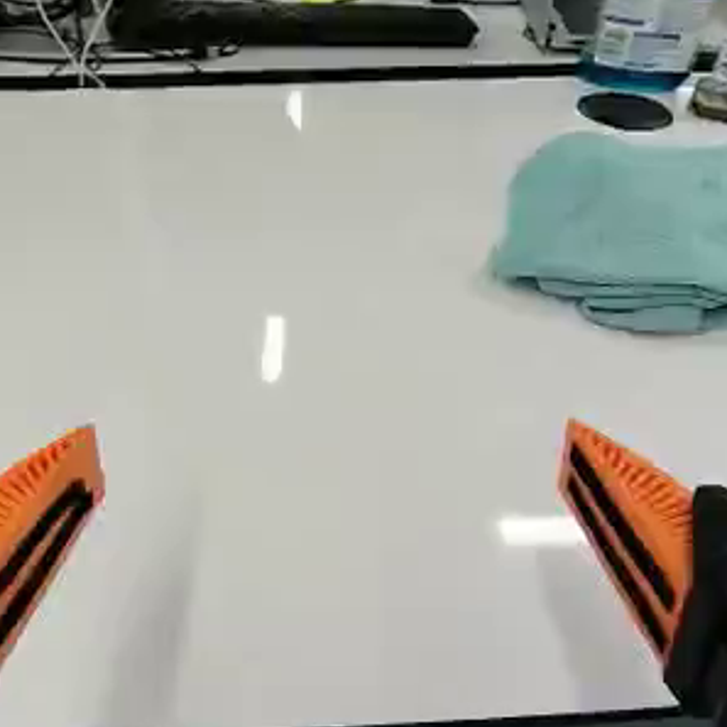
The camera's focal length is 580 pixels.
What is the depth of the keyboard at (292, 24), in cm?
69.4
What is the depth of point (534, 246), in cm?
38.8
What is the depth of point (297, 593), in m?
0.234
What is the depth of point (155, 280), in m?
0.385
